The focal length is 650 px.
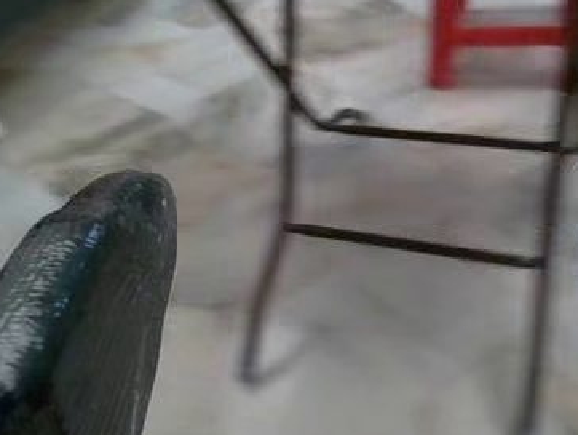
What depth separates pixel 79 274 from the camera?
66 mm

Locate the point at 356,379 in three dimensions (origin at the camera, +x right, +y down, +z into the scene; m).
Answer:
(0.100, 0.238, 0.935)

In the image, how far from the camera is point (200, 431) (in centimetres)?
93.6

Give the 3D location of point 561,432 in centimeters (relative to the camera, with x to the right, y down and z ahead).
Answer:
(35.9, 28.3, 81.8)

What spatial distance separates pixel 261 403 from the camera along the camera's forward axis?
94.5 cm

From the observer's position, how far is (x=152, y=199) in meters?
0.086

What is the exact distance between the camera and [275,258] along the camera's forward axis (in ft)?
3.162

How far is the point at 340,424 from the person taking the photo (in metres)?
0.894

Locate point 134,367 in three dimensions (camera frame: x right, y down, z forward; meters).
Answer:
(-0.018, 0.017, 0.076)

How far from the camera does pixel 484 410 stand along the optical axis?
86.2 centimetres

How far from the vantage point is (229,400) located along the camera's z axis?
962 mm

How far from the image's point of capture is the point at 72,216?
77 mm
